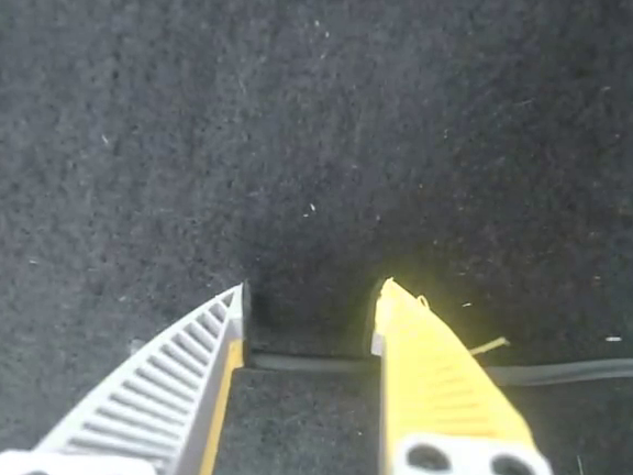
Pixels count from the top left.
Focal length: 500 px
Input: how far is point [77, 451] from point [202, 34] in real life
Output: Approx. 8.4 cm.
Input: How far off is point [202, 34] from whoever took this picture?
Output: Approx. 10.8 cm.
Input: What's the camera depth reading for point [166, 96]?
Output: Approx. 11.1 cm.
Input: So how much further back is point [175, 87] than point [77, 451], then?
Output: Approx. 3.6 cm.
Input: What is the distance between point [92, 96] and point [166, 96], measured point to point?
Output: Approx. 1.6 cm.
